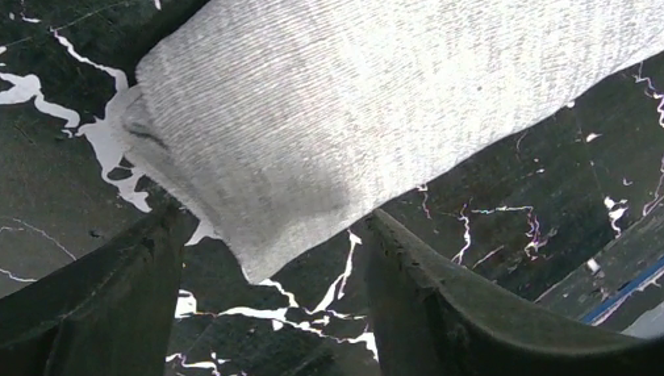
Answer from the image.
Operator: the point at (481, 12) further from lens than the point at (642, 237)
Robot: nope
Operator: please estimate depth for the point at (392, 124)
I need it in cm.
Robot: Around 14.6 centimetres.
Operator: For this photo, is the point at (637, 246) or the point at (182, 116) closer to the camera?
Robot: That would be the point at (182, 116).
